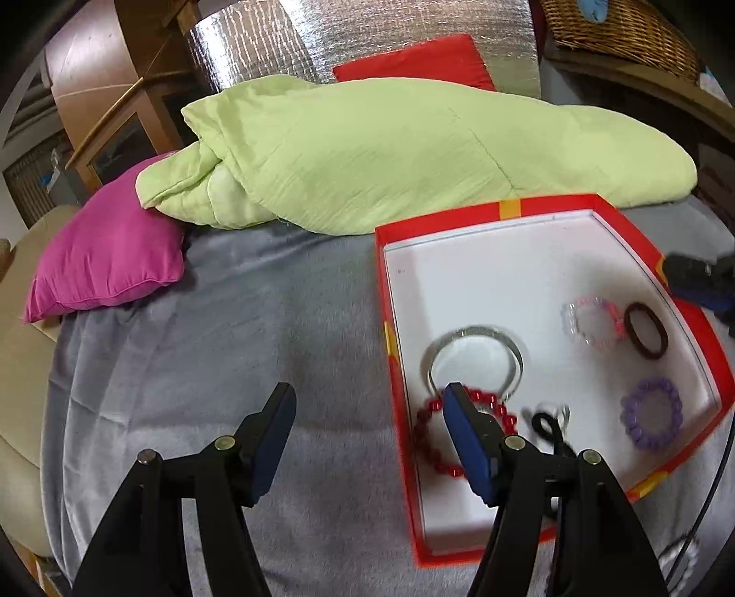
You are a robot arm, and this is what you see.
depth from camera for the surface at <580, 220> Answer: 9 in
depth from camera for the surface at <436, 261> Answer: 10 in
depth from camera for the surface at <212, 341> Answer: 11 in
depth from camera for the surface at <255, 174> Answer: 10 in
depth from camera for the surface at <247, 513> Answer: 6 in
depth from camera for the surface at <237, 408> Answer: 8 in
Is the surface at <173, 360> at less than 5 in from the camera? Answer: No
